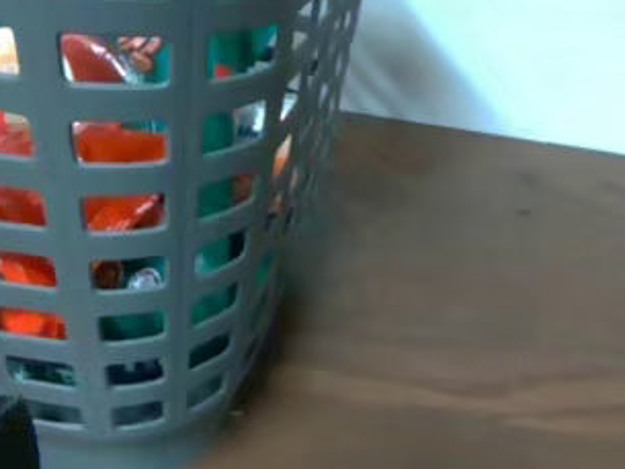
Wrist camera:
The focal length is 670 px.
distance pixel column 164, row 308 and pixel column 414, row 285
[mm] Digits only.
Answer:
220
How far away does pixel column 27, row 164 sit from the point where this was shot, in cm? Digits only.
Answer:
17.7
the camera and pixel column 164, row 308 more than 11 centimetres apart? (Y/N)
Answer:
Y
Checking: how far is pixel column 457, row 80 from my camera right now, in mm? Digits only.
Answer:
589
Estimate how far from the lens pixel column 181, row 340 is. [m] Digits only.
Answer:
0.228
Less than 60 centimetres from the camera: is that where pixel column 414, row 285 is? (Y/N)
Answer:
Y
